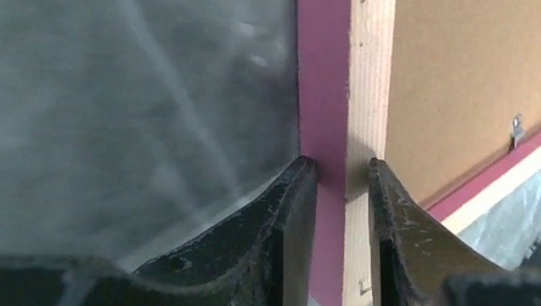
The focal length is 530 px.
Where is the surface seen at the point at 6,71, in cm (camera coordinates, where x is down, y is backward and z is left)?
(-1.5, -10.1, 4.6)

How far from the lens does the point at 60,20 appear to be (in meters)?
0.102

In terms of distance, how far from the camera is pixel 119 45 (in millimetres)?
110

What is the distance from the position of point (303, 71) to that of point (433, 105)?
6.2cm

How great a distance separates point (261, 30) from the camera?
0.129 meters

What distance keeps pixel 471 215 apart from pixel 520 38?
7.7 cm

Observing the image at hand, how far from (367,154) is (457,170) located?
0.080m

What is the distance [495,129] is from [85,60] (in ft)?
0.555

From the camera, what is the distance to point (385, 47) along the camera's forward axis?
5.12 inches

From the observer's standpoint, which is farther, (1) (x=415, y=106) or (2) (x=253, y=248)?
(1) (x=415, y=106)

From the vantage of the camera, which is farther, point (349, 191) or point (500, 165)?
point (500, 165)

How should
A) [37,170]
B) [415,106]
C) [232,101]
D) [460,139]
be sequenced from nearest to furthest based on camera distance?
1. [37,170]
2. [232,101]
3. [415,106]
4. [460,139]

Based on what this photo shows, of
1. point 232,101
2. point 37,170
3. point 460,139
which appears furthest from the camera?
point 460,139

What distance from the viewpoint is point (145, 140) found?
12.4cm

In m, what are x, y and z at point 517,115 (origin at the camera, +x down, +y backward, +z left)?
(-0.016, -0.223, -0.112)

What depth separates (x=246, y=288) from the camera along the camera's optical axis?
0.068 metres

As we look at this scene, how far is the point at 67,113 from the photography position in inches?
4.37

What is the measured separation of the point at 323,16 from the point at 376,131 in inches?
1.42

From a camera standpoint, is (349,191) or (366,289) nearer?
(349,191)

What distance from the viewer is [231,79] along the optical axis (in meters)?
0.131

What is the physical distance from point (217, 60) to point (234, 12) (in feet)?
0.039

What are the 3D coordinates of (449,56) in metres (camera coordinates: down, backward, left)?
(-0.033, -0.171, -0.061)

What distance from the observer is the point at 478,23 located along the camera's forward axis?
17.4 centimetres
